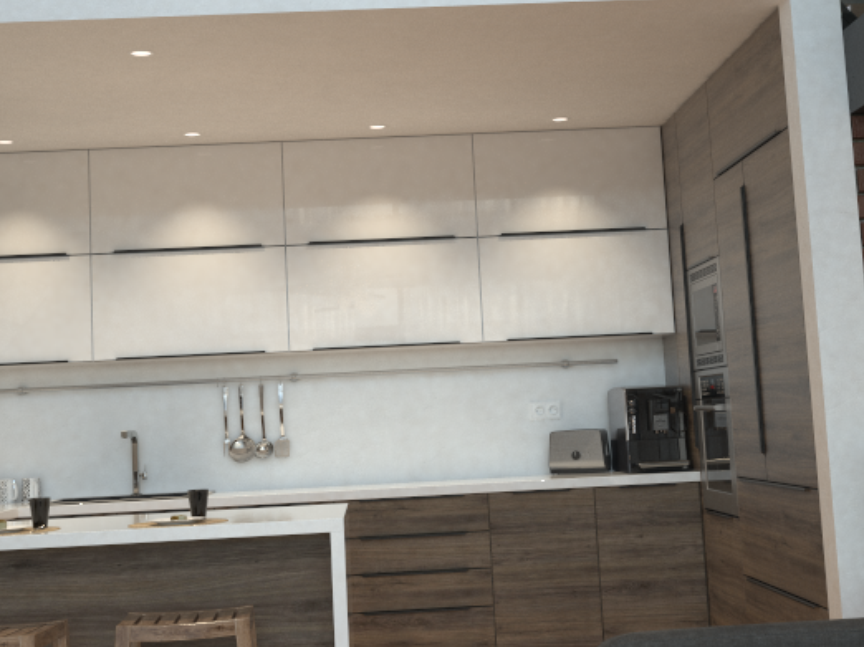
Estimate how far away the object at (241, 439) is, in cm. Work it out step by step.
Edges: (263, 383), (263, 459)
Actual size: about 34.8 cm
Apparent size = 459 - 383 = 76 px
Focal length: about 1470 px
Depth = focal length * actual size / apparent size = 1470 * 34.8 / 76 = 673.1 cm
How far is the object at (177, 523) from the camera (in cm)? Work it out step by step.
Edges: (130, 524), (227, 519)
Actual size: about 29.7 cm
Apparent size = sqrt((227 - 130)^2 + (524 - 519)^2) = 97 px
Depth = focal length * actual size / apparent size = 1470 * 29.7 / 97 = 450.1 cm
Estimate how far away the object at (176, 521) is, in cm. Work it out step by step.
Edges: (152, 522), (209, 518)
Actual size: about 17.3 cm
Apparent size = sqrt((209 - 152)^2 + (522 - 518)^2) = 57 px
Depth = focal length * actual size / apparent size = 1470 * 17.3 / 57 = 446.2 cm
